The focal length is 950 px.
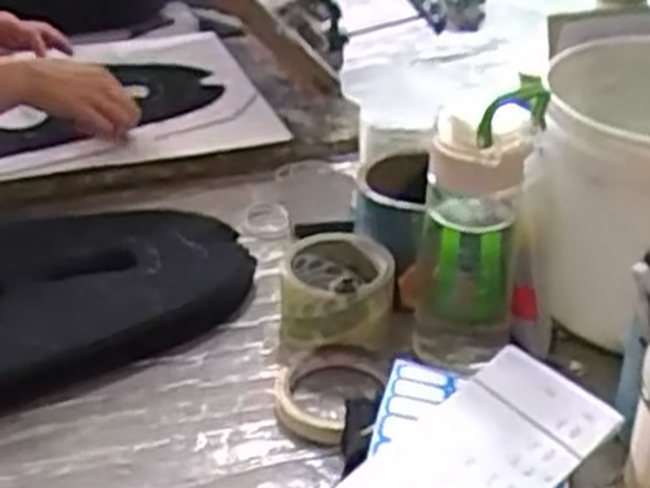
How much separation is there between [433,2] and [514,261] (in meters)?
0.565

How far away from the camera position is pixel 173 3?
1.363m

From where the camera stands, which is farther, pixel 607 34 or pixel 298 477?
pixel 607 34

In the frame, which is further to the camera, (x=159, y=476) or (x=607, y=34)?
(x=607, y=34)

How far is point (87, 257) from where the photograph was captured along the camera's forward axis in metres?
0.814

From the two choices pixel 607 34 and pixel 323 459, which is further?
pixel 607 34

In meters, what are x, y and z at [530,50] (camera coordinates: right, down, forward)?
(0.288, -0.272, 1.333)

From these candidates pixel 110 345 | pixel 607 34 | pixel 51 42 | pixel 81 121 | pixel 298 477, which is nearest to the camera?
pixel 298 477

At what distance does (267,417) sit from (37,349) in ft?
0.605

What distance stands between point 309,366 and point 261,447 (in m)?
0.089

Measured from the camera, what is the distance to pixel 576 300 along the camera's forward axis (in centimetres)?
79.6

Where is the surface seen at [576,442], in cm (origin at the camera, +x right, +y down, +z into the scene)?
(15.5, 12.2, 60.0)

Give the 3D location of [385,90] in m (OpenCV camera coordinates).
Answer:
(0.055, -0.142, 0.874)

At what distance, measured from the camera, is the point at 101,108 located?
0.952 meters

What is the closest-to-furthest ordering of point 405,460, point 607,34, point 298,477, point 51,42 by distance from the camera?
point 405,460, point 298,477, point 607,34, point 51,42

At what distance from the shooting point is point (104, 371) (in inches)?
28.54

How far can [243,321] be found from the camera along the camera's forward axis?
2.613 feet

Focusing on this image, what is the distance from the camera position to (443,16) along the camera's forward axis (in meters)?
1.203

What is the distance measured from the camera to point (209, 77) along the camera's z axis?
1155mm

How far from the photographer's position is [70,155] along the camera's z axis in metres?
1.002

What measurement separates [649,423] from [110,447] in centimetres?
36.1

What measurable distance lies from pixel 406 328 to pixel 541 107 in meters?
0.244

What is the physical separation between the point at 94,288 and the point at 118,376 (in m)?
0.090
